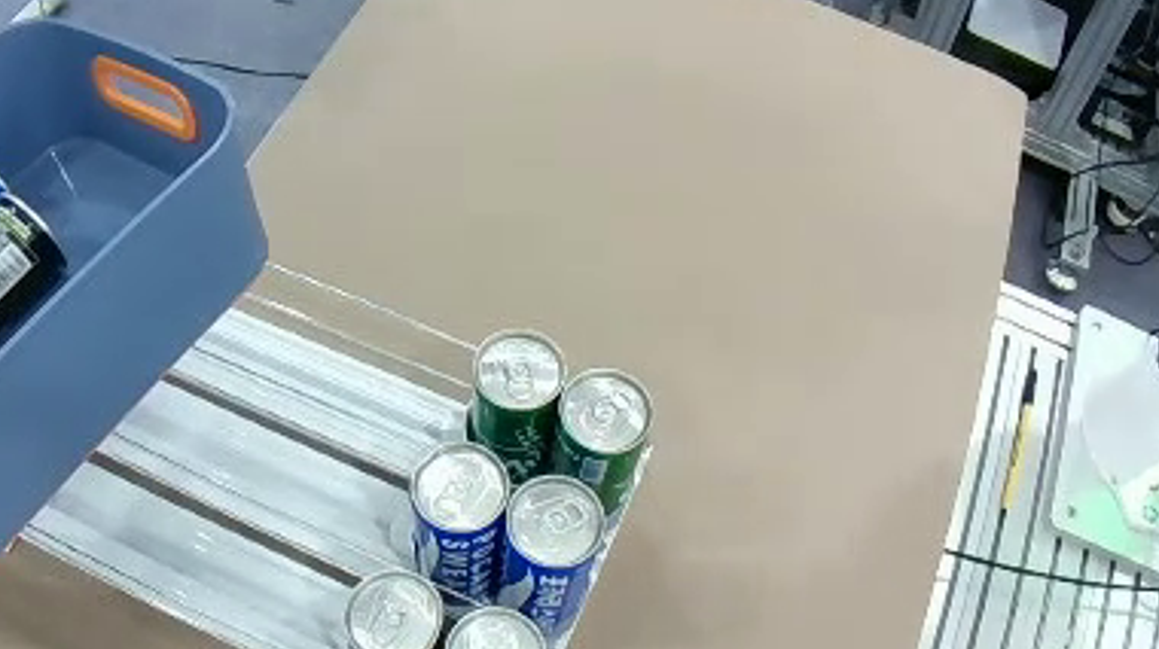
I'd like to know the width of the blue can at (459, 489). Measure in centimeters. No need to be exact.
4
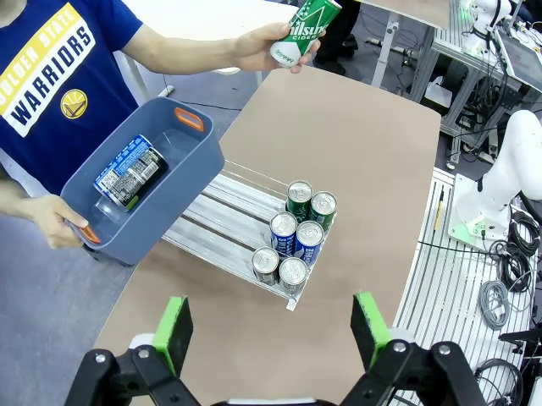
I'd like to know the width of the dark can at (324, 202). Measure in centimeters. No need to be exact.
5
